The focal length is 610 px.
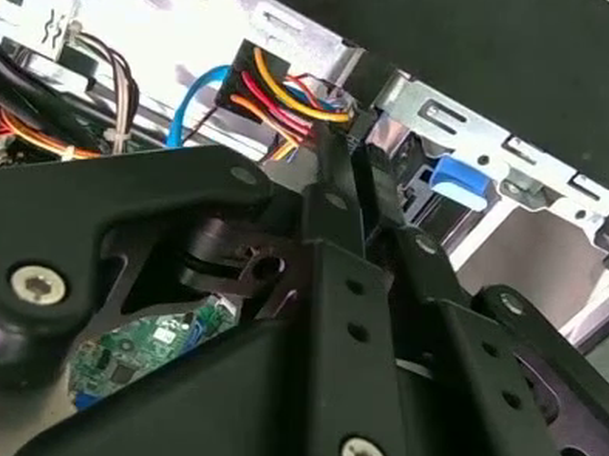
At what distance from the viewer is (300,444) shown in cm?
6.7

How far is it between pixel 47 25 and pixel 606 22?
21.5cm

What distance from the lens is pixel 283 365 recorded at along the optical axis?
0.274 feet

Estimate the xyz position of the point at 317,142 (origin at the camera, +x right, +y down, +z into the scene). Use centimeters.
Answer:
(0.3, -2.1, 15.3)

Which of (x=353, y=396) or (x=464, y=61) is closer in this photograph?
(x=353, y=396)

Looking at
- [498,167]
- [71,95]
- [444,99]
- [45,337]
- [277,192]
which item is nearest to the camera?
[45,337]

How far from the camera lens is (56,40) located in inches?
10.01

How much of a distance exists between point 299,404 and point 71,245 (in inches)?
1.38

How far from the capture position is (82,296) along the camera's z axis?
0.238 feet

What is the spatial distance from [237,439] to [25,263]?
1.29 inches

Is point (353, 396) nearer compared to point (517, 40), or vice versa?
point (353, 396)

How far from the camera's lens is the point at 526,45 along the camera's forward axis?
0.135 metres

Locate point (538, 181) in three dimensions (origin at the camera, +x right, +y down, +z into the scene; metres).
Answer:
(0.067, -0.013, 0.176)

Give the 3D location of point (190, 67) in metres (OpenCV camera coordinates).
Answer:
(-0.060, -0.086, 0.321)

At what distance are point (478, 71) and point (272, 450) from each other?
10.1 cm

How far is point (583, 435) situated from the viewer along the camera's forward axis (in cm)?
10.3

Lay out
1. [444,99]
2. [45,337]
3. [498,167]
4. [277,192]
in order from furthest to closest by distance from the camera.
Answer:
[498,167], [444,99], [277,192], [45,337]

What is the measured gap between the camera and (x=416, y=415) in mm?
88

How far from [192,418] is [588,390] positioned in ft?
0.231

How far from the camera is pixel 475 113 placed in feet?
0.487

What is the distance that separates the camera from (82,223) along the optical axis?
0.083m

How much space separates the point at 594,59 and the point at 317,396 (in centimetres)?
10.7

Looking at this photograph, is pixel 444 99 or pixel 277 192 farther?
pixel 444 99
